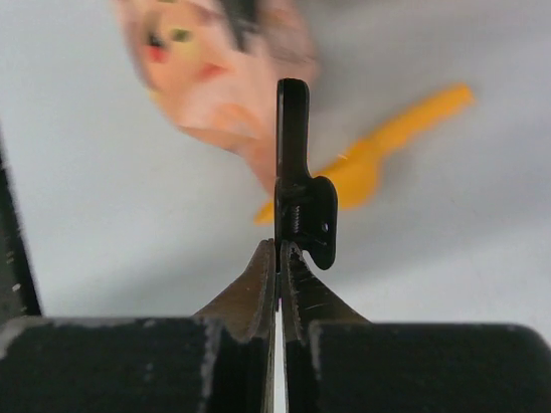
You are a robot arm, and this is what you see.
Operator: What's the z-distance of the surface at (190, 233) from the camera? No need to be exact. Write numbers in words.
Robot: three hundred sixty-three millimetres
Operator: Please tell me the depth of the surface at (425, 111) as seen from the camera. No need to be exact. Write numbers in words.
Robot: three hundred forty-three millimetres
Operator: Can you tell if the surface at (490, 174) is closer to the camera than the surface at (322, 238)?
Robot: no
